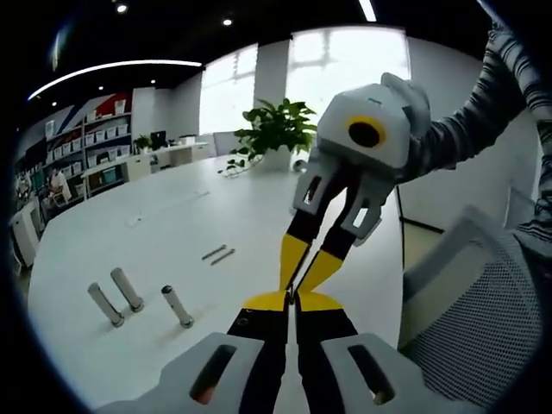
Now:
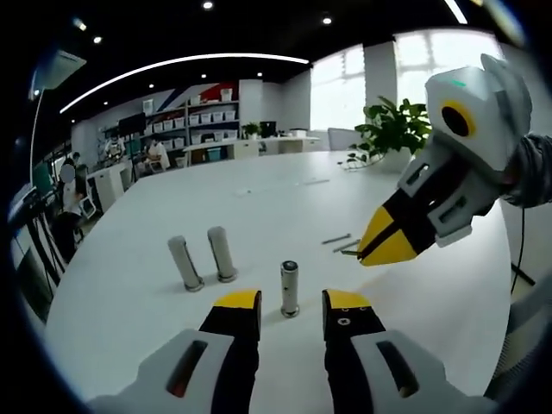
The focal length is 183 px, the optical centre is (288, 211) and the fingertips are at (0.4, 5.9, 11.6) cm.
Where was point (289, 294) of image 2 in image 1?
[176, 310]
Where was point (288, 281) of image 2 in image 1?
[171, 300]
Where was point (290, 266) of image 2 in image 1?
[168, 290]
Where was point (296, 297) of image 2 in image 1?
[184, 311]
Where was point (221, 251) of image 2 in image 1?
[124, 287]
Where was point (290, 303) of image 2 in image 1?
[182, 316]
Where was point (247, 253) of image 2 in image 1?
[145, 281]
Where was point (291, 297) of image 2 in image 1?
[180, 312]
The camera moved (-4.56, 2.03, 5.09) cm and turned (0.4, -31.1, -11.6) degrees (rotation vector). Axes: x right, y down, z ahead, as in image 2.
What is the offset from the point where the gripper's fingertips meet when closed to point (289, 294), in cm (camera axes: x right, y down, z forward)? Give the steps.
Match in image 1: (176, 310)
Lens distortion: too large to triangulate
Depth ≈ 14.2 cm
Right of the camera ≈ 0.1 cm
Down from the camera ≈ 7.0 cm
Offset = (right, down, depth) - fingertips = (0.1, 7.0, 14.2) - (0.4, 5.9, 11.6) = (-0.3, 1.1, 2.6) cm
Would closing now pinch that exact spot? no
